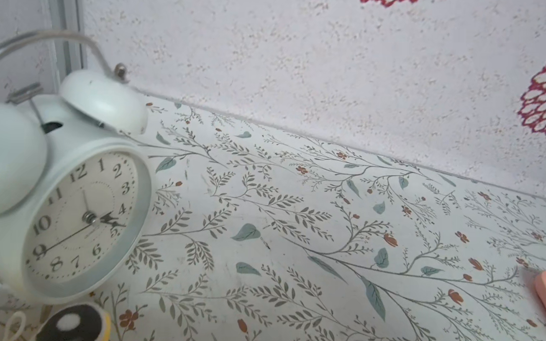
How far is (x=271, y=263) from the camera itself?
0.26 m

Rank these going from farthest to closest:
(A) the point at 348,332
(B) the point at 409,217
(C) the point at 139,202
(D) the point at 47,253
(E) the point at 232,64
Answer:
(E) the point at 232,64
(B) the point at 409,217
(A) the point at 348,332
(C) the point at 139,202
(D) the point at 47,253

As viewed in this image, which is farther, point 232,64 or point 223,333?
point 232,64

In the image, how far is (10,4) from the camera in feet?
0.86

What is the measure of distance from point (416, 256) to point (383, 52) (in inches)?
10.64

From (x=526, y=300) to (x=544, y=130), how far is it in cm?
32.0

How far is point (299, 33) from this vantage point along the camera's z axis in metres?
0.43

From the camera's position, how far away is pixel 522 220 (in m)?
0.50

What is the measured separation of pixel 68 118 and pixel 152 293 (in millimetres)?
132

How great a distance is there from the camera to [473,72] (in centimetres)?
49.3

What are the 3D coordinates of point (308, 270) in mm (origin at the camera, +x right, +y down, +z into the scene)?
(31, 90, 273)

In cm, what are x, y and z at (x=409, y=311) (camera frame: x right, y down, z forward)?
(12.3, 12.4, 28.4)

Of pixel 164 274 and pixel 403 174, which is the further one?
pixel 403 174

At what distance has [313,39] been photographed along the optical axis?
0.43m

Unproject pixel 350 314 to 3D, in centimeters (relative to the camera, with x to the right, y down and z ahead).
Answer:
(6.5, 11.9, 25.5)

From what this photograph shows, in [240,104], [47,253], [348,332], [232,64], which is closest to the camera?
[47,253]

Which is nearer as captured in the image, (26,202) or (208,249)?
(26,202)

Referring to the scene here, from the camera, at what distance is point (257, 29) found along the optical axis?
41.4 cm

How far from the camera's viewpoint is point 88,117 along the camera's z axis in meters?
0.14

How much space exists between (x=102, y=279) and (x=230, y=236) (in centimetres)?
12.2

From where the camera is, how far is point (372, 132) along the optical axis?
532 mm

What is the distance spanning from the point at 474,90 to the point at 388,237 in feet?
0.96

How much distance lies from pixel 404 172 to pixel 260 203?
0.27 meters
